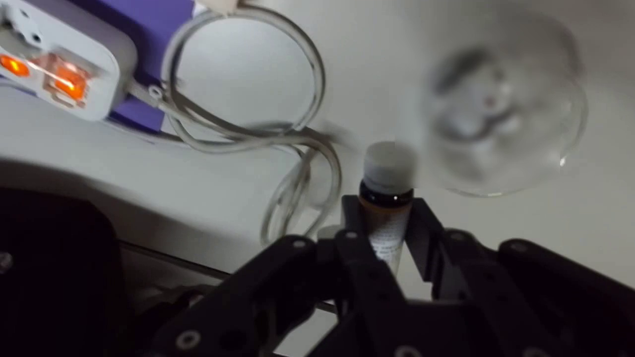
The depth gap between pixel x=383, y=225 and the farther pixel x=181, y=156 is 23cm.
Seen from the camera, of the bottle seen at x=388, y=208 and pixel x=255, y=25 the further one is pixel x=255, y=25.
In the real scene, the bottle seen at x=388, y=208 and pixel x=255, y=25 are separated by 22cm, point to point.
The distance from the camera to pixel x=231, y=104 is 35cm.
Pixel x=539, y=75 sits 32cm from the camera.
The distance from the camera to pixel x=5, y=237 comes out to 34cm.
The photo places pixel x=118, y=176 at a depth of 40cm.
